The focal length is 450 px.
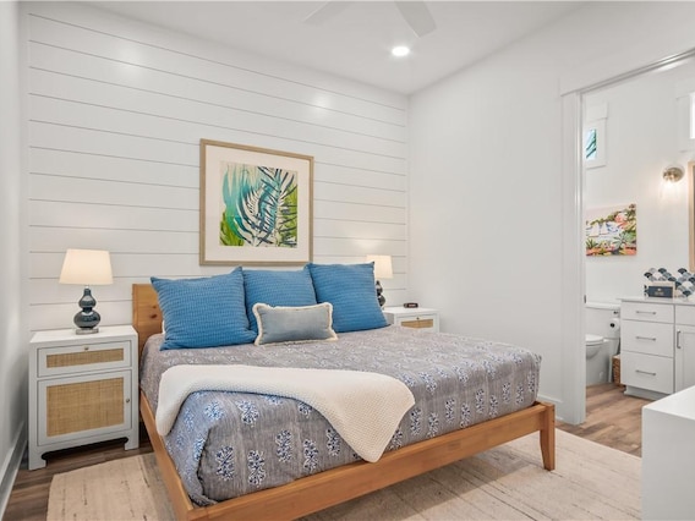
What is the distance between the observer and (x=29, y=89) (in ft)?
9.50

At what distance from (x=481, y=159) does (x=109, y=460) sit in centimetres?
342

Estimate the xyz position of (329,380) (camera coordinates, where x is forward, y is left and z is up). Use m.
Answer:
(1.79, 0.07, -0.48)

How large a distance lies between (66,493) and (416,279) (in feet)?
10.6

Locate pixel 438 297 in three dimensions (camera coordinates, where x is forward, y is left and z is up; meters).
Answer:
(4.22, -0.87, -0.35)

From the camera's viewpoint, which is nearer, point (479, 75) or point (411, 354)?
point (411, 354)

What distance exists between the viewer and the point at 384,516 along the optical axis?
195cm

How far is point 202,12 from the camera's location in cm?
313

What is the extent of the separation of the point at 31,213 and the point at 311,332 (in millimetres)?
1949

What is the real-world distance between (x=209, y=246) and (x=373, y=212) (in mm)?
1629

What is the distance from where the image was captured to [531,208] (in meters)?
3.36

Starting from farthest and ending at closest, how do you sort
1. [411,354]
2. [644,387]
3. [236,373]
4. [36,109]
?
[644,387] > [36,109] > [411,354] > [236,373]

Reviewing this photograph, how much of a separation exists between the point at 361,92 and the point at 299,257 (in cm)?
173

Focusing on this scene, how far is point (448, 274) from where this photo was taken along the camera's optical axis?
13.5 ft

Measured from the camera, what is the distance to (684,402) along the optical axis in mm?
1457

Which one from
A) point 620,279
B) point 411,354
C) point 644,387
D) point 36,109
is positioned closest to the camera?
point 411,354

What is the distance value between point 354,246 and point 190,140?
66.5 inches

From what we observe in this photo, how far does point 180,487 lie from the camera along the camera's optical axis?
60.8 inches

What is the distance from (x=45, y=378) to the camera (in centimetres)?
250

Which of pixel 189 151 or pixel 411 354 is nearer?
pixel 411 354

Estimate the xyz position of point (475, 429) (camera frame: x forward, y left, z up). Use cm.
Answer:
(211, -61, -81)

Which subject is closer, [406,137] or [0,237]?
[0,237]

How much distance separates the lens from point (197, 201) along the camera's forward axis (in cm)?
343
